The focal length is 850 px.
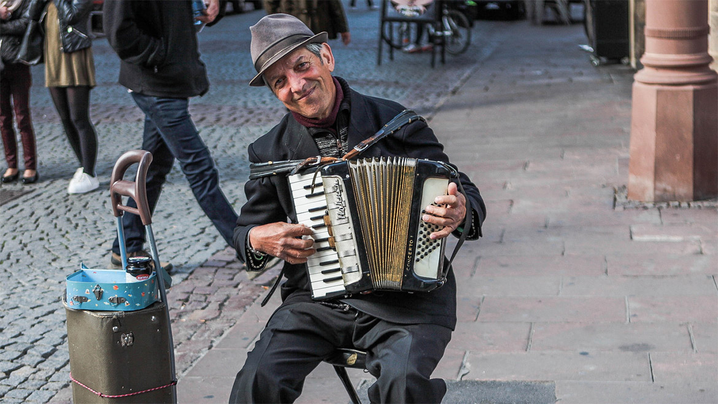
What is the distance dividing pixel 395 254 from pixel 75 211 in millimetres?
4184

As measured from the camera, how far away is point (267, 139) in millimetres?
2844

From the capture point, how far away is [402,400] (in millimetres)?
2480

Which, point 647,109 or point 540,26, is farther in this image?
point 540,26

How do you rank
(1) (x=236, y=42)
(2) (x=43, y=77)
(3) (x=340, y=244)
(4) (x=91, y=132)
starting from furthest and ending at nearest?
(1) (x=236, y=42), (2) (x=43, y=77), (4) (x=91, y=132), (3) (x=340, y=244)

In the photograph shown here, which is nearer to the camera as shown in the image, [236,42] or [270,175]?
[270,175]

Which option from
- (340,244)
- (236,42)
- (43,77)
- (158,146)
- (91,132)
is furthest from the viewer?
(236,42)

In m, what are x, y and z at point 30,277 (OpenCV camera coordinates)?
(-1.90, 0.44, 4.90)

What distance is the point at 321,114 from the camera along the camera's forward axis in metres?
2.79

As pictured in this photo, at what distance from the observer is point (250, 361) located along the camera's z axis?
2615 millimetres

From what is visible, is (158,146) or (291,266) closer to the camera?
(291,266)

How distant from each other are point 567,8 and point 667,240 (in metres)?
15.3

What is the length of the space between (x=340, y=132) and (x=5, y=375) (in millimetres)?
2020

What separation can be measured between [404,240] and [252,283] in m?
2.36

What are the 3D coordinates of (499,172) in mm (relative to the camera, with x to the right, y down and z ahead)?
(1137, -241, 6887)

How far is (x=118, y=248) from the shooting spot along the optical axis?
4.99 meters

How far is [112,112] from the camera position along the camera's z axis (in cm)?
968

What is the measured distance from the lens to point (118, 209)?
3041 mm

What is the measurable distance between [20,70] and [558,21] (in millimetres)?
14725

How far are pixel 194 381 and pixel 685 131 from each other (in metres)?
3.71

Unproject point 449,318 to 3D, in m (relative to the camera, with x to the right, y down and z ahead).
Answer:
(0.29, 0.38, 2.75)

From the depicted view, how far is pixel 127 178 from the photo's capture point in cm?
707

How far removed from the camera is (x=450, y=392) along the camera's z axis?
11.3 ft
